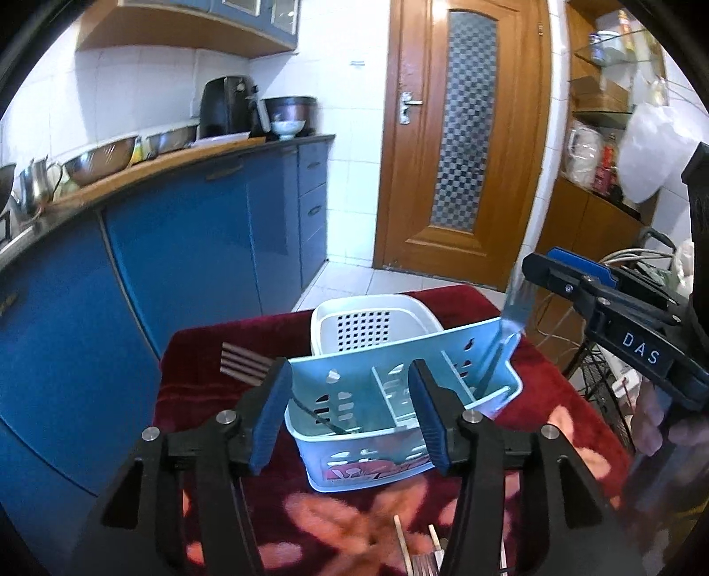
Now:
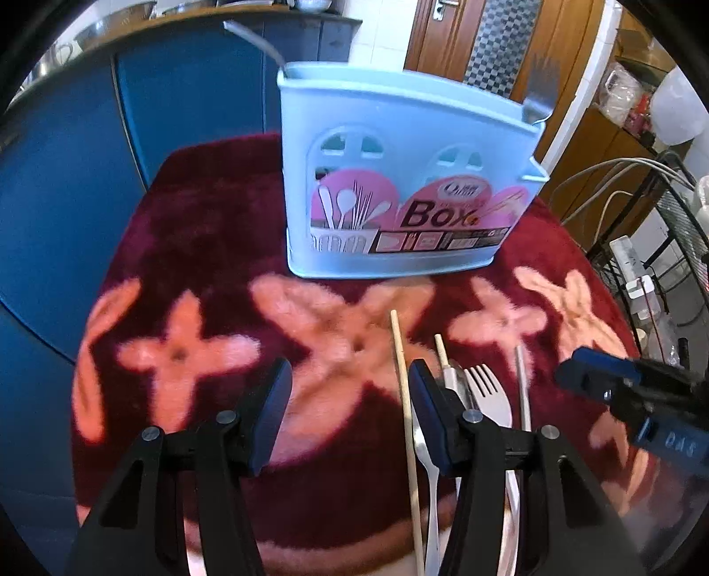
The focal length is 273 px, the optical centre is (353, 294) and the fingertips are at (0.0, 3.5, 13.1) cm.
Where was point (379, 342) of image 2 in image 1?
[387, 537]
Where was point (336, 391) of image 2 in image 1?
[360, 572]
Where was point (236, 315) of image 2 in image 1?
[277, 527]
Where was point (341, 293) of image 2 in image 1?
[355, 505]
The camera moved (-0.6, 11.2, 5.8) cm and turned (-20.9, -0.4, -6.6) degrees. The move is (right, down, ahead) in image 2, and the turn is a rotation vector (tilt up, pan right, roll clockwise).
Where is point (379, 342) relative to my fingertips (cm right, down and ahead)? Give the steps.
Match in image 1: (387, 537)
Lens distortion: too large to triangulate
Estimated depth ≈ 17.4 cm
Right of the camera = (x - centre x) · depth / focal length = (379 - 353) · 17.4 / 273 = 1.7 cm
Down from the camera = (y - centre y) · depth / focal length = (342 - 294) · 17.4 / 273 = 3.1 cm
From the fingertips = (right, down, depth) - fingertips = (1.7, 3.1, 17.4) - (0.0, 3.5, 13.1) = (1.7, -0.4, 4.3) cm
Would the fingertips close on that exact spot? no
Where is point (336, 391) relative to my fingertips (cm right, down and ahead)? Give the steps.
Match in image 1: (360, 572)
Lens distortion: too large to triangulate
Estimated depth ≈ 15.1 cm
Right of the camera ≈ -1.0 cm
Down from the camera ≈ 5.6 cm
From the fingertips = (right, down, depth) - fingertips = (-1.0, 5.6, 15.1) - (0.0, 3.5, 13.1) = (-1.0, 2.1, 2.0) cm
Would the fingertips close on that exact spot? no
